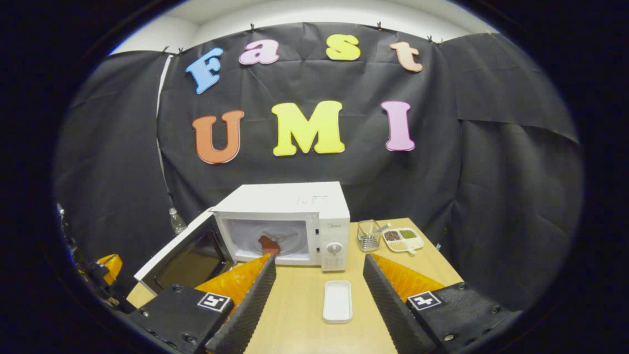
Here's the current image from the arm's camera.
farther from lens, the food at x=269, y=243 or the surface at x=395, y=191 = surface at x=395, y=191
closest between the surface at x=251, y=103 and the surface at x=339, y=257 = surface at x=339, y=257
distance the surface at x=406, y=77 to the food at x=269, y=243 (meters) = 1.176
the surface at x=290, y=267 range from camera (meters) = 0.553
true distance the surface at x=339, y=257 to the surface at x=442, y=101 (meters) = 1.082
